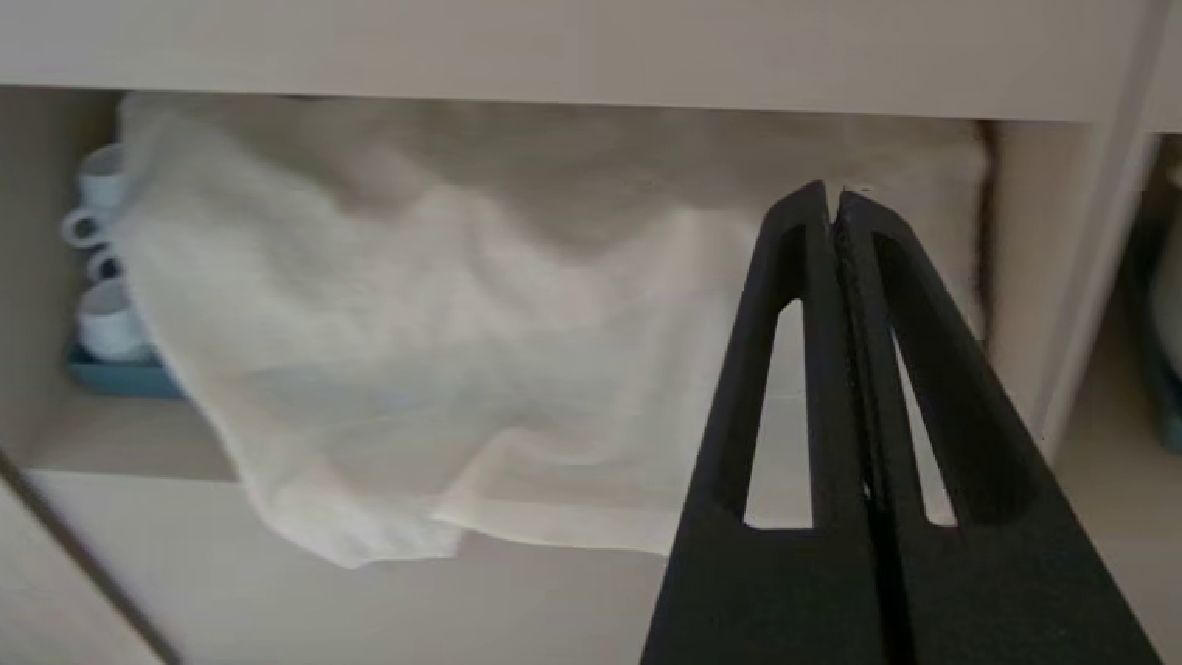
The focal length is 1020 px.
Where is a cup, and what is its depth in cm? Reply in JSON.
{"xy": [112, 333], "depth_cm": 86.7}
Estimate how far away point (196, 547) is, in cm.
91.2
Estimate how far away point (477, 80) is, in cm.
53.8
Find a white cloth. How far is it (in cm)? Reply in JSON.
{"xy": [437, 274], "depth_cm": 78.0}
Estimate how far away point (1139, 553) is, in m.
0.80
